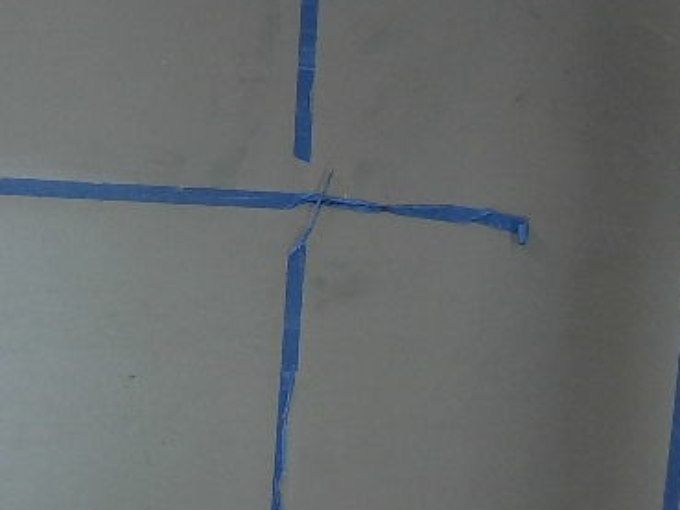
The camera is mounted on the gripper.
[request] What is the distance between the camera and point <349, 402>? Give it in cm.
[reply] 50.9 centimetres
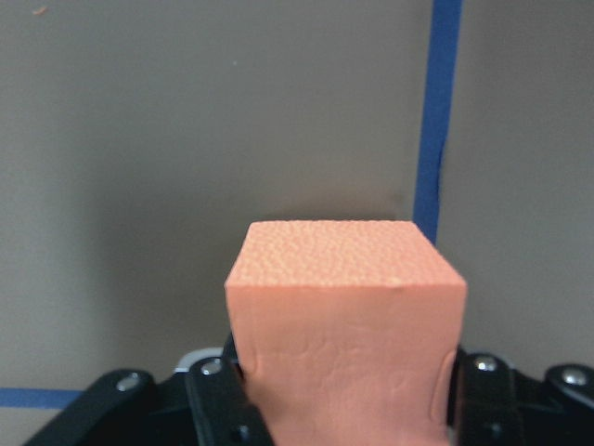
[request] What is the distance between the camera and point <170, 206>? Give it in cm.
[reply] 16.6 centimetres
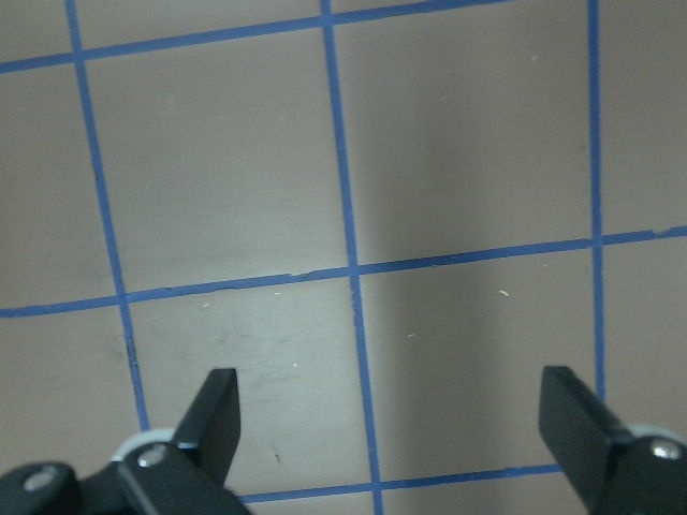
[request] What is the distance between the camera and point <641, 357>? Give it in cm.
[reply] 50.5 centimetres
